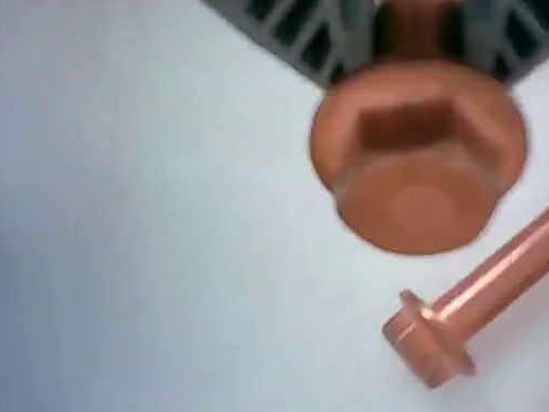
From the camera's point of view, is pixel x=464, y=263 more than 20 inches away?
A. No
B. Yes
-> A
does pixel x=48, y=331 sit further than 6 inches away from the lens
A. No
B. Yes
-> B
depth from camera for pixel x=117, y=124
A. 8.9 inches
B. 5.3 inches
-> A
Please report the distance between the lens and pixel x=55, y=273.
A. 9.6 inches
B. 19.9 inches
-> A
Report the depth value at pixel x=189, y=282.
A. 9.7 inches
B. 5.5 inches
-> A
Can you tell if pixel x=239, y=275 is more than 4 inches away from the camera?
A. Yes
B. No
-> A
